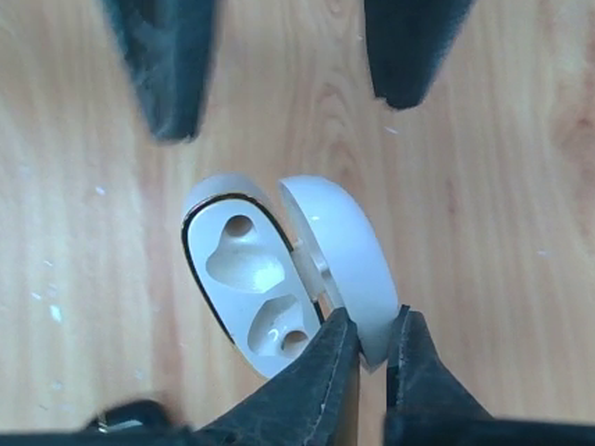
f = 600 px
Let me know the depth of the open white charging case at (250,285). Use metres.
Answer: 0.142 metres
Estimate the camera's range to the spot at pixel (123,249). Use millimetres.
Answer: 348 millimetres
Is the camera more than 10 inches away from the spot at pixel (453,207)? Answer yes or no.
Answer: yes
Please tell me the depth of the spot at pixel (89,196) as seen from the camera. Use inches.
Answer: 13.9 inches
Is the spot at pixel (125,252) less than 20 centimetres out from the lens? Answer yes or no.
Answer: no
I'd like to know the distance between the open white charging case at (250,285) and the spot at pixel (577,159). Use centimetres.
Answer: 32.4 centimetres
